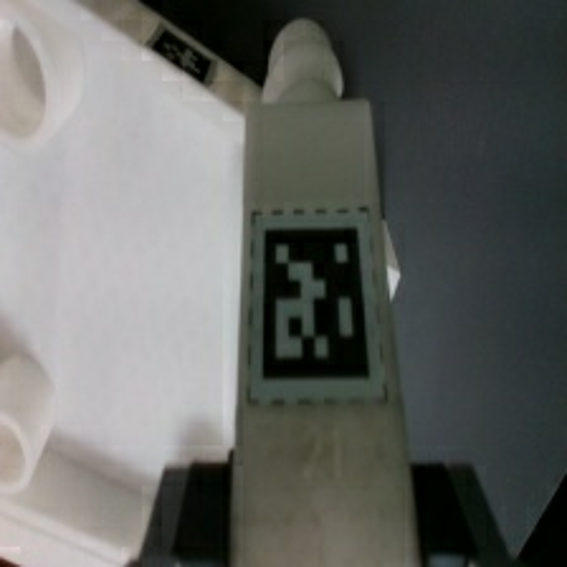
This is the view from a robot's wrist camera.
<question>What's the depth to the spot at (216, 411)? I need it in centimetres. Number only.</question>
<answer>23.1</answer>
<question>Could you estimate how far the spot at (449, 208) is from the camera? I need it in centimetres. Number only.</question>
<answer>19.8</answer>
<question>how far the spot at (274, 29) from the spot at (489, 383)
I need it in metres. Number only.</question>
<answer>0.163</answer>
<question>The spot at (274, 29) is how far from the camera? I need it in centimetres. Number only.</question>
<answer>17.3</answer>
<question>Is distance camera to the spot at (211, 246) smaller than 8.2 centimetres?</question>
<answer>No.</answer>
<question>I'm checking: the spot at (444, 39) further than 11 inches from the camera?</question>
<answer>No.</answer>
